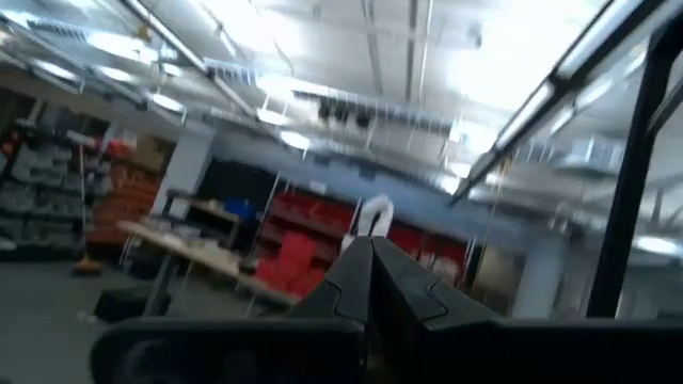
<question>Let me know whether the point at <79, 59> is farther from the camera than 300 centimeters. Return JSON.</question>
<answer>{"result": true}</answer>
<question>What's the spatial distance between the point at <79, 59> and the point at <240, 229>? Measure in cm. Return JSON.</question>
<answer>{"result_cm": 299.2}</answer>
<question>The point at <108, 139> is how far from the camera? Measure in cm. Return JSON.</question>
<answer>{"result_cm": 450.3}</answer>
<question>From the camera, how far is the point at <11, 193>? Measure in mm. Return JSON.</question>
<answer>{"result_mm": 3465}</answer>
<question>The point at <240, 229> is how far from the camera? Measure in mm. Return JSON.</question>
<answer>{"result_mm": 5189}</answer>
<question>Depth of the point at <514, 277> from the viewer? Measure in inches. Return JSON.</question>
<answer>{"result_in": 176.1}</answer>
